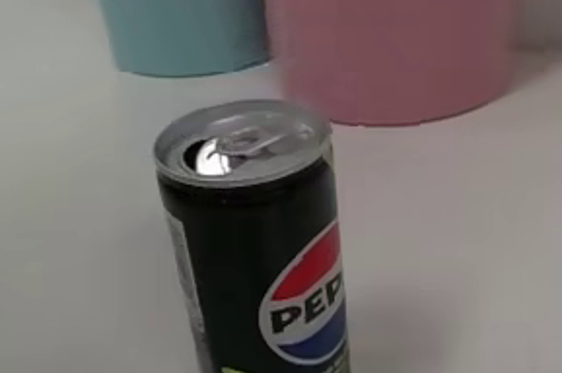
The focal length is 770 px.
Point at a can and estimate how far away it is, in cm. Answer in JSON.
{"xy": [253, 220], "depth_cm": 20.8}
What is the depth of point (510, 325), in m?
0.289
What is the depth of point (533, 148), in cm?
40.0
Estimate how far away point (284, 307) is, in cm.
22.4
